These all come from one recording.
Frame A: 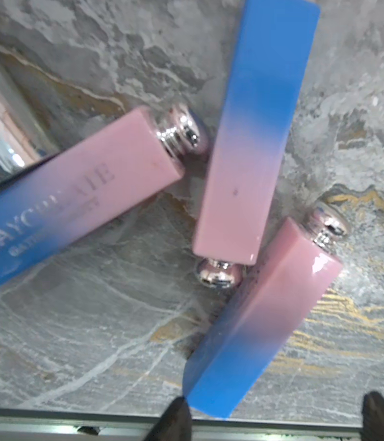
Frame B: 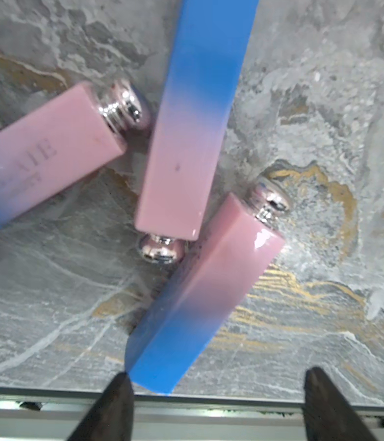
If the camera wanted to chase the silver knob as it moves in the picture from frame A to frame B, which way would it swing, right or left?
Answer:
left
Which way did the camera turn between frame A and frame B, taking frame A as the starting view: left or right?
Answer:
right
